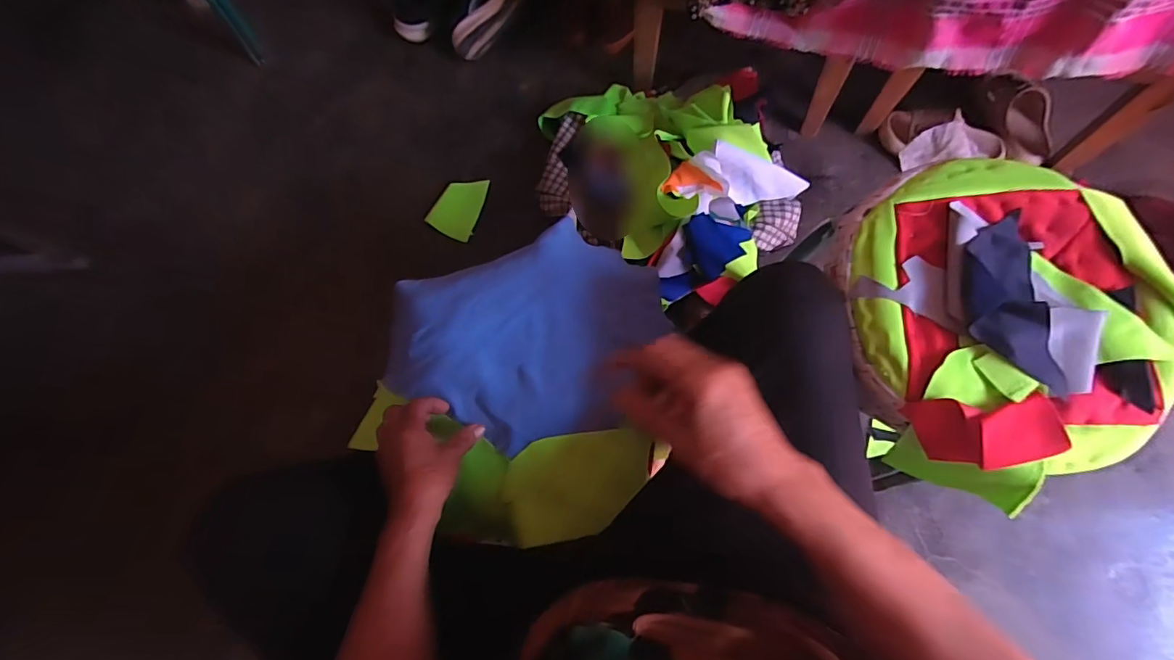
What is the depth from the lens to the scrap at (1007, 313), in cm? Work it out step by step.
Opposite edges: (1006, 215), (1064, 392)
Physical size across the view ≈ 16.1 cm
Apparent size = √((1064 - 1006)² + (392 - 215)²) = 186 px
Focal length ≈ 490 px
Depth = focal length × physical size / apparent size = 490 × 16.1 / 186 = 42.4 cm
